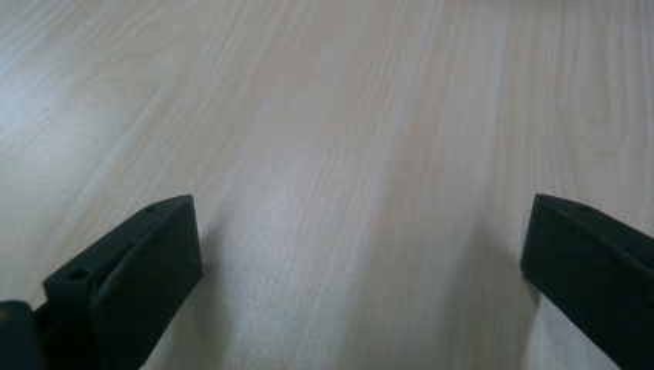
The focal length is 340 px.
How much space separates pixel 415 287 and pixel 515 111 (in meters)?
0.077

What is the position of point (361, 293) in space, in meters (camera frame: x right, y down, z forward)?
(0.010, 0.030, 0.093)

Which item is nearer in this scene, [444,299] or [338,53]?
[444,299]

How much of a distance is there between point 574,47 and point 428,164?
3.53 inches

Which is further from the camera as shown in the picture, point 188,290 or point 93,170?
point 93,170

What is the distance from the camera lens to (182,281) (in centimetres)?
7.5

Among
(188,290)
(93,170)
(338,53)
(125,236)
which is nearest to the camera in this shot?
(125,236)

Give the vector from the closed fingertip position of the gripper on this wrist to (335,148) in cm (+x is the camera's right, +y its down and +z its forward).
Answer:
(-0.7, -2.0, 0.2)

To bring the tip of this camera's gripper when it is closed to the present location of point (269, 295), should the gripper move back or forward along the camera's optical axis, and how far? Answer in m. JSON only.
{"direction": "back", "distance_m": 0.020}

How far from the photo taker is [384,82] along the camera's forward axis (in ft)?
0.422

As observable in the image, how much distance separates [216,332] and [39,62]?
13.0cm

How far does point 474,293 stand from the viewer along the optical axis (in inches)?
3.68

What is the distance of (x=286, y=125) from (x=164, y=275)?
0.221 feet

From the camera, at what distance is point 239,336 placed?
0.088 m

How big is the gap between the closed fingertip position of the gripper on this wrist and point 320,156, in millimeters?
21

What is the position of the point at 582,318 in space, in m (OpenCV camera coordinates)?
(0.054, 0.028, 0.071)

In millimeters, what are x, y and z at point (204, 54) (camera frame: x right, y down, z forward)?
(-50, -53, 135)

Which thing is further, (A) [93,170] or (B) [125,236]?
(A) [93,170]

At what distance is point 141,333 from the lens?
6.2cm

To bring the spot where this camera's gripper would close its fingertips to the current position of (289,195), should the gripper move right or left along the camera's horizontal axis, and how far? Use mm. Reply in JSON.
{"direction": "left", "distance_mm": 22}

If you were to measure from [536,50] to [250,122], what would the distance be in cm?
12.0

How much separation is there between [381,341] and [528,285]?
4.5 cm

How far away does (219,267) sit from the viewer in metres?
0.096

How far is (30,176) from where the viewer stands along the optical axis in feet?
0.359

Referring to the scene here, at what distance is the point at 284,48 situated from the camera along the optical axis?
0.137 metres

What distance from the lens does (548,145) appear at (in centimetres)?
11.6

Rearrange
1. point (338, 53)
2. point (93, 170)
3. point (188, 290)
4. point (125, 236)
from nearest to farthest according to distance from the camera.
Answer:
point (125, 236), point (188, 290), point (93, 170), point (338, 53)
